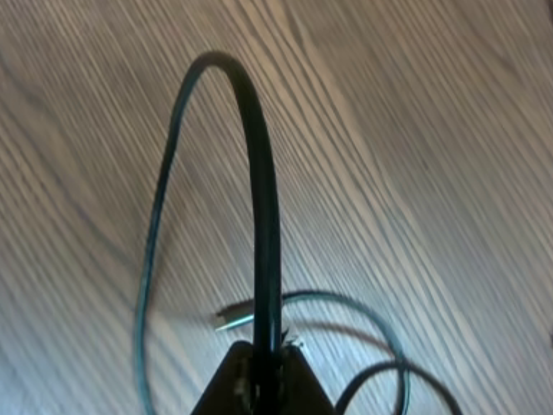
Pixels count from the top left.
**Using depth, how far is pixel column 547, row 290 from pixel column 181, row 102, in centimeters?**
27.1

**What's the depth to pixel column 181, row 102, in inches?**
11.2

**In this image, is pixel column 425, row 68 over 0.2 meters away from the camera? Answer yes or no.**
Yes

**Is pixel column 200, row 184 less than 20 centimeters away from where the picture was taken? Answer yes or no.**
No

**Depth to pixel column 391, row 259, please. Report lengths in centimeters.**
29.9

